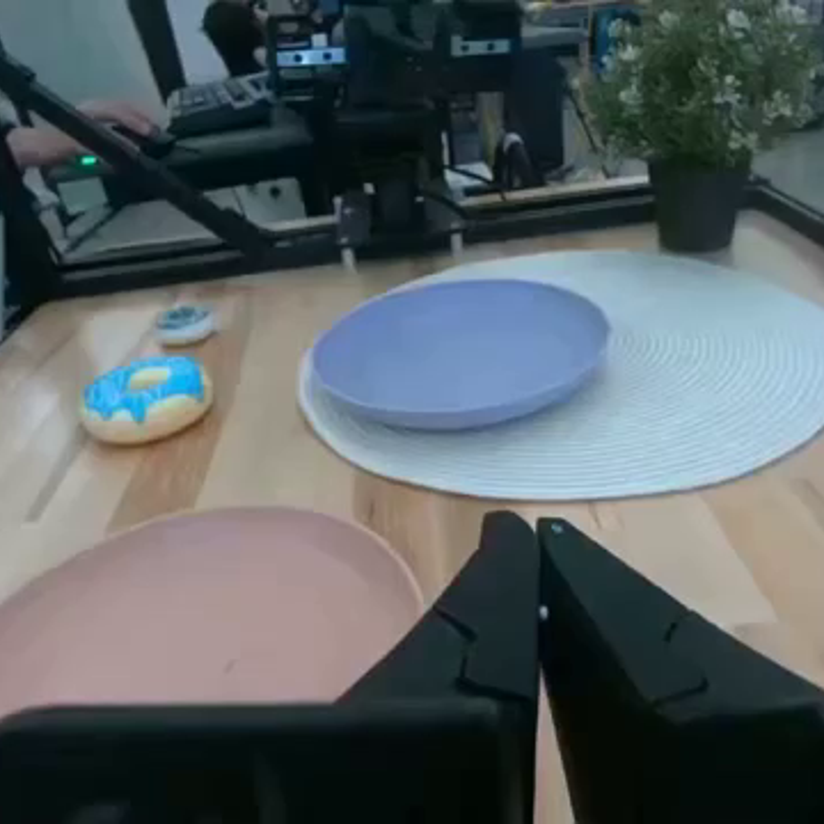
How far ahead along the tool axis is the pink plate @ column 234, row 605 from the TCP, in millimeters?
181
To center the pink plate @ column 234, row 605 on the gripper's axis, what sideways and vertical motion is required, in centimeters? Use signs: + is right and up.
[-11.1, -13.6]
